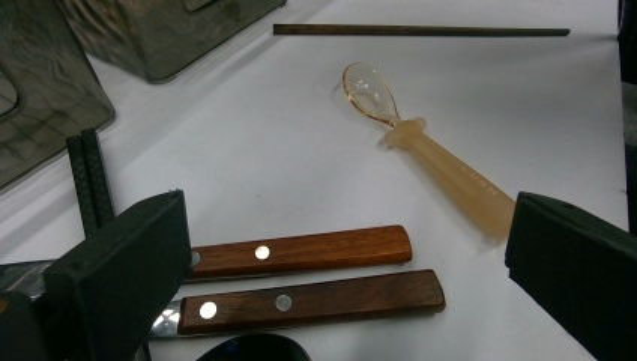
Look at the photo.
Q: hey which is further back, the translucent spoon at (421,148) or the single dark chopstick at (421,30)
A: the single dark chopstick
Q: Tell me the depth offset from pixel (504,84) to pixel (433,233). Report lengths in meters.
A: -0.079 meters
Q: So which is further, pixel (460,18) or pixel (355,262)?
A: pixel (460,18)
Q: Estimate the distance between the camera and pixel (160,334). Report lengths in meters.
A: 0.112 meters
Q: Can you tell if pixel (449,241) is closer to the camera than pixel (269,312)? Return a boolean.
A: false
